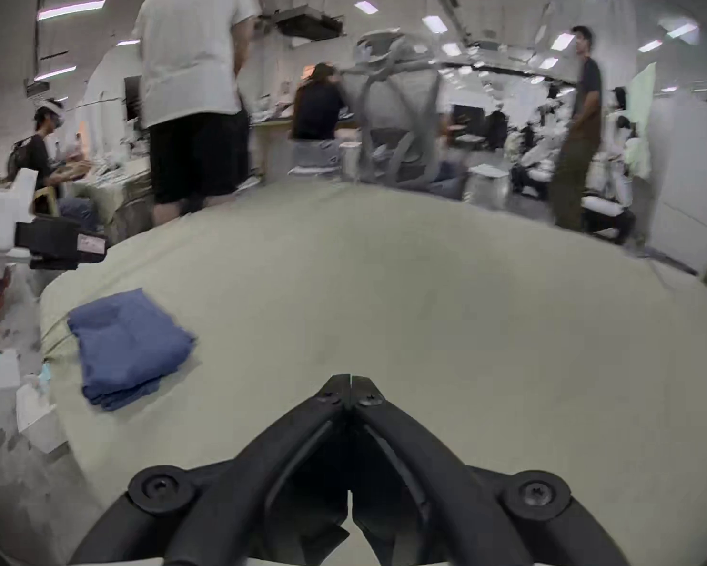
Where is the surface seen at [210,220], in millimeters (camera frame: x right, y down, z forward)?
(-454, -189, 767)

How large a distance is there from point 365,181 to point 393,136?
257 mm

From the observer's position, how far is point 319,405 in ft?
0.29

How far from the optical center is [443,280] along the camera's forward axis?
510mm

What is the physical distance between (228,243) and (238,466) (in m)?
0.66

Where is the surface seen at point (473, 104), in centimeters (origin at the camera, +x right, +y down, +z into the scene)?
(323.8, -472.4, 573.4)

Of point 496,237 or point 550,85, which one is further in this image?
point 550,85

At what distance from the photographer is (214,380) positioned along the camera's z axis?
12.15 inches

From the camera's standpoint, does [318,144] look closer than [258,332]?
No

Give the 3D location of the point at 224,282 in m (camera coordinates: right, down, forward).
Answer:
(-0.251, 0.002, 0.491)

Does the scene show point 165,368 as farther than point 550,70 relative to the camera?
No

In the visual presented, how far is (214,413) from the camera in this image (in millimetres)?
270

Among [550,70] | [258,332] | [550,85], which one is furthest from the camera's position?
[550,70]

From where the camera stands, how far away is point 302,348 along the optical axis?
0.37 m

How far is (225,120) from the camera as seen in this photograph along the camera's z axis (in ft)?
2.78

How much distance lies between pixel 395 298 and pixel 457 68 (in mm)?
8032

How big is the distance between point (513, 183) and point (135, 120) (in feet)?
20.37

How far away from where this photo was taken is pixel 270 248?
0.61m

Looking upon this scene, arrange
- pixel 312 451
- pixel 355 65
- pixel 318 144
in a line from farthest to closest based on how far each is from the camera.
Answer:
pixel 318 144, pixel 355 65, pixel 312 451

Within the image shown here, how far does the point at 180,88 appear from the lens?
2.184 feet

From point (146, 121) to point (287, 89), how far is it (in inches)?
284.46

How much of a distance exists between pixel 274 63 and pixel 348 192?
24.471ft

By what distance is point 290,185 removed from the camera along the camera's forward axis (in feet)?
3.64
